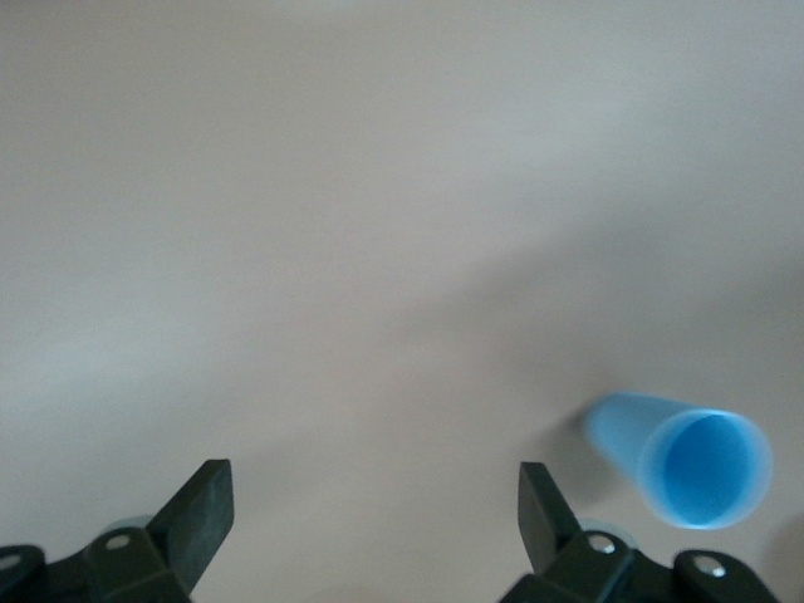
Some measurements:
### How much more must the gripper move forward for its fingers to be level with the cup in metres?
0.171

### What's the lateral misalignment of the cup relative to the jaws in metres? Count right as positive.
0.216

